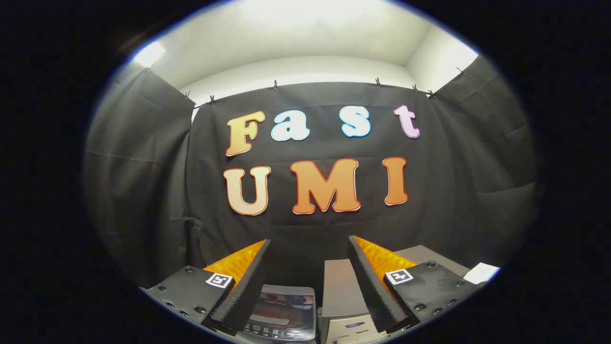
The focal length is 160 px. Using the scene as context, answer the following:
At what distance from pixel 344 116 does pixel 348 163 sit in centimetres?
37.1

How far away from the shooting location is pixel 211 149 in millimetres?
952

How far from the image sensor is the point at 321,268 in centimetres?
80.1

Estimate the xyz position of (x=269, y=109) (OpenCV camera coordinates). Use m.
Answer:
(-0.283, -0.562, 0.985)

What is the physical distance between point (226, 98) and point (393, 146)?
1.378 m

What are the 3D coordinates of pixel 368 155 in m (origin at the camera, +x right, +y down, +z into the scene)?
(0.339, -0.152, 0.856)

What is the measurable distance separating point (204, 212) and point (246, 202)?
13.69 inches

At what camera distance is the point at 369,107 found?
0.924m

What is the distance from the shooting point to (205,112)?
3.268ft

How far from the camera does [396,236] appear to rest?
783 mm

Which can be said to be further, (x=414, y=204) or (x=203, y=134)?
(x=203, y=134)

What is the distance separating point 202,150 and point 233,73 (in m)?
1.043

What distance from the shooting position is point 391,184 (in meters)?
0.821

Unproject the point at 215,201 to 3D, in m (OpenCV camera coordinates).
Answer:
(-0.643, 0.179, 0.915)

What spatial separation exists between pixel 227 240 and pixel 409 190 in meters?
1.238

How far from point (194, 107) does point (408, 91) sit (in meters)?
1.927

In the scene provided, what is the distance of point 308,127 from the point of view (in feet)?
3.032

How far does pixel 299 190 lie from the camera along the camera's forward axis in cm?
85.6

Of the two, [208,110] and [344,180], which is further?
[208,110]

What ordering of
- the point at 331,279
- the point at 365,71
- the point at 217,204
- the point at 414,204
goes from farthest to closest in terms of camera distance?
the point at 365,71, the point at 217,204, the point at 414,204, the point at 331,279

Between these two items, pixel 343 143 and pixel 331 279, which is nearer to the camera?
pixel 331 279

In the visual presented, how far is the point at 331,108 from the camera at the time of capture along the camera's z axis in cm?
94.4

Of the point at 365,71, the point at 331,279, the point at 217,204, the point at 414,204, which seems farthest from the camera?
the point at 365,71
